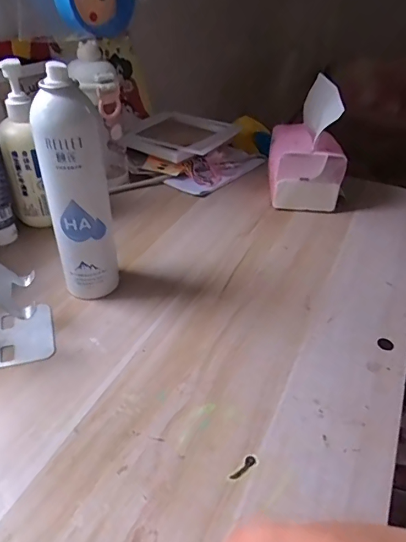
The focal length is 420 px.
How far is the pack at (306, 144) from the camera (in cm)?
62.8
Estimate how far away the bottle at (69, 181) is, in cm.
40.9
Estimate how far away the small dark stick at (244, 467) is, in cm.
31.9
